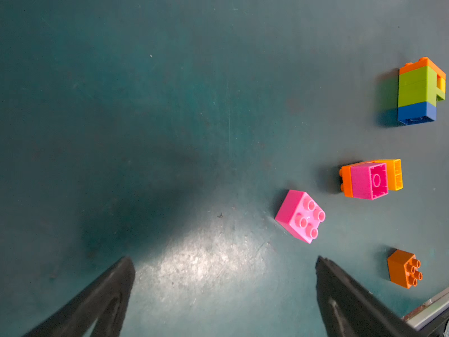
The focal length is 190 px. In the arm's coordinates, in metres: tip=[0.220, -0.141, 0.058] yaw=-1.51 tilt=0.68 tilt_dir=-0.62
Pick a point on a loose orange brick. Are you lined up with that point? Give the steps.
Loose orange brick: at (404, 268)
Where the gripper would land, going straight down: (197, 240)
Error right in the picture ≈ 0.264 m
Error up in the picture ≈ -0.067 m
Picture right, in the arm's axes = (cos(yaw), sin(yaw)) = (cos(-1.51), sin(-1.51)) = (0.061, -0.998)
Picture up, in the arm's axes = (-sin(yaw), cos(yaw)) = (0.998, 0.061)
Move = error right * picture right + error up * picture up = 0.264 * (0.061, -0.998) + (-0.067) * (0.998, 0.061) = (-0.051, -0.268) m
Goal = tip + move = (0.220, -0.141) + (-0.051, -0.268) = (0.169, -0.409) m
Distance to move = sqrt((-0.051)^2 + (-0.268)^2) = 0.273 m
Lined up (within 0.02 m)? 0.273 >= 0.02, so no
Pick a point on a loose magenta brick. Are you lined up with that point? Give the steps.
Loose magenta brick: at (300, 215)
Where the gripper would land, going straight down: (197, 240)
Error right in the picture ≈ 0.085 m
Error up in the picture ≈ 0.012 m
Picture right, in the arm's axes = (cos(yaw), sin(yaw)) = (cos(-1.51), sin(-1.51)) = (0.061, -0.998)
Picture up, in the arm's axes = (-sin(yaw), cos(yaw)) = (0.998, 0.061)
Move = error right * picture right + error up * picture up = 0.085 * (0.061, -0.998) + 0.012 * (0.998, 0.061) = (0.017, -0.084) m
Goal = tip + move = (0.220, -0.141) + (0.017, -0.084) = (0.237, -0.225) m
Distance to move = sqrt(0.017^2 + (-0.084)^2) = 0.086 m
Lined up (within 0.02 m)? 0.086 >= 0.02, so no
